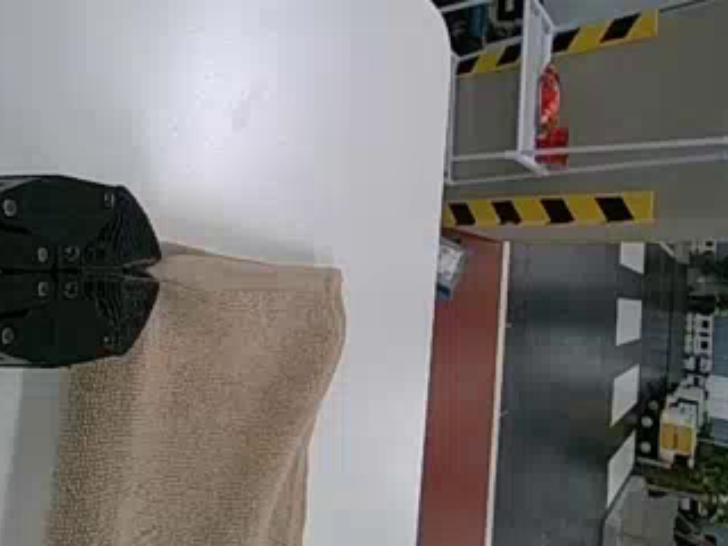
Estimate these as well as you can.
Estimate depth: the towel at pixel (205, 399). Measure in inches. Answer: 9.8 inches
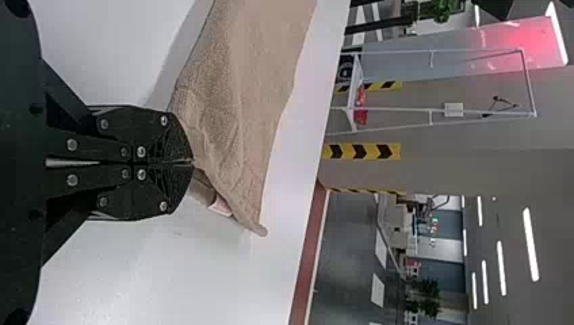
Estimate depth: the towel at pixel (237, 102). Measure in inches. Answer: 11.3 inches
